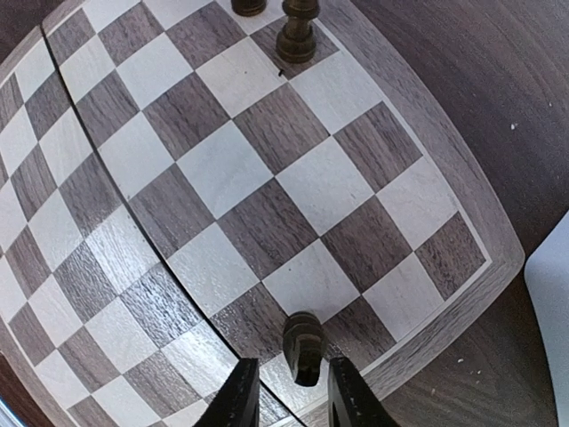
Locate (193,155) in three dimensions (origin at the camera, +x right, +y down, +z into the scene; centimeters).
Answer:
(-4.0, -2.3, 12.1)

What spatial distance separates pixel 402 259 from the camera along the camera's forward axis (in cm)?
12.3

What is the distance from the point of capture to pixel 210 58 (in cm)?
12.2

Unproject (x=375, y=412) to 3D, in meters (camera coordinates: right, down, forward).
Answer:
(0.021, 0.048, 0.059)

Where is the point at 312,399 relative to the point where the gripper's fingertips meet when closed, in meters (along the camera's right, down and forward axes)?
(0.009, 0.032, 0.028)

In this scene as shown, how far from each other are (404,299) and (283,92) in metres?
0.105

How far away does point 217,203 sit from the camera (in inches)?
4.75

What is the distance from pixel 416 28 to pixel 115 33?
0.173m

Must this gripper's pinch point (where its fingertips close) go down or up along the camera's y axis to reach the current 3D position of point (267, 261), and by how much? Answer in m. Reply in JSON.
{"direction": "up", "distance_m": 0.034}

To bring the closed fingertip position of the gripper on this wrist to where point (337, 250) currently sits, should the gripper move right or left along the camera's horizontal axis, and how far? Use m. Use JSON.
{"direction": "right", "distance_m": 0.018}

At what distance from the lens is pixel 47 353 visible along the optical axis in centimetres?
11.6

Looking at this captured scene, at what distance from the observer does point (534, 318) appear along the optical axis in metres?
0.151

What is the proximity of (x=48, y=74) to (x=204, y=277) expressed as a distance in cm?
14.2

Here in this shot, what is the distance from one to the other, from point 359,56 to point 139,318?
156mm

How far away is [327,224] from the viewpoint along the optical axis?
0.122 m

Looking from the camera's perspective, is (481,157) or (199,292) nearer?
(199,292)

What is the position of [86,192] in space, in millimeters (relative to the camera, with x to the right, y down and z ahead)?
(-94, -9, 118)

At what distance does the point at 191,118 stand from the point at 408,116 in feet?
0.315

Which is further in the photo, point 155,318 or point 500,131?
point 500,131

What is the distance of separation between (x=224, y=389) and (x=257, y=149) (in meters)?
0.090

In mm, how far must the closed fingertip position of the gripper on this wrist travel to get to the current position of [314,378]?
11

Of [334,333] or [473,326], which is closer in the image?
[334,333]

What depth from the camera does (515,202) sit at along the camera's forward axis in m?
0.152

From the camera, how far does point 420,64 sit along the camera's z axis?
0.496 feet

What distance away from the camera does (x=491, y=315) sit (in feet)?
0.492
